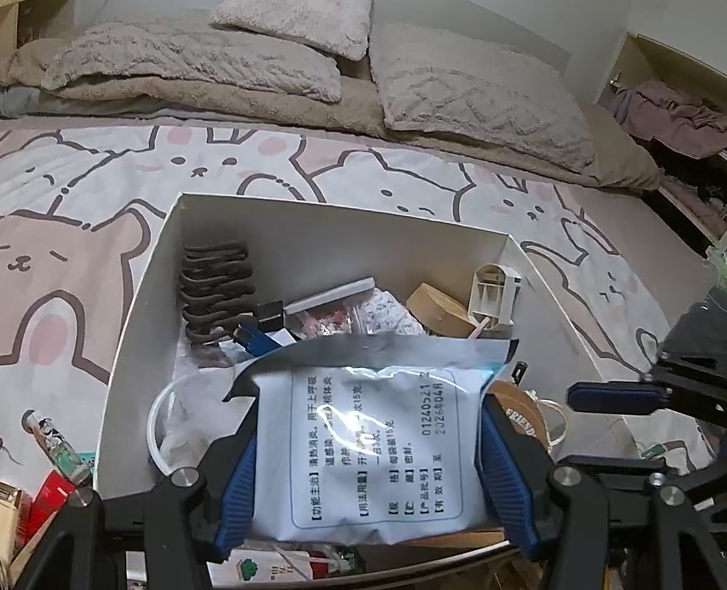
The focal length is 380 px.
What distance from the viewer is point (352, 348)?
0.109 meters

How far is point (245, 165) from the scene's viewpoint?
54.0 centimetres

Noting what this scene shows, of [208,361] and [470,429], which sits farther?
[208,361]

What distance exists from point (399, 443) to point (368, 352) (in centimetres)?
2.8

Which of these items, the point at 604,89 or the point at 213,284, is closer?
the point at 213,284

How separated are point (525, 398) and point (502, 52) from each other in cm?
108.7

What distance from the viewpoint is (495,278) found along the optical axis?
345 mm

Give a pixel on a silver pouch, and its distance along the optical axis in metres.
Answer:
(382, 438), 0.099 metres

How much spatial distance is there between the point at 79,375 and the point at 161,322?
4.47 inches

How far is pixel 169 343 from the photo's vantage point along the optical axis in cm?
25.7

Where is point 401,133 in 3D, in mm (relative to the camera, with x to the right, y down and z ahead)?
(84, -365, 798)

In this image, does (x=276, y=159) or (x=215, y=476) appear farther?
(x=276, y=159)

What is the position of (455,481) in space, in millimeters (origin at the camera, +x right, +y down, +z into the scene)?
(26, 52, 95)

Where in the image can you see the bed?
(36, 252)

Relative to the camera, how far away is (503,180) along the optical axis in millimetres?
773

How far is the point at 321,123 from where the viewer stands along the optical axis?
2.376 feet

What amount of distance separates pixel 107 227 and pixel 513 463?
0.472 meters

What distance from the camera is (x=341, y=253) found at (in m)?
0.325

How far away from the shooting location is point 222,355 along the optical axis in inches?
10.87
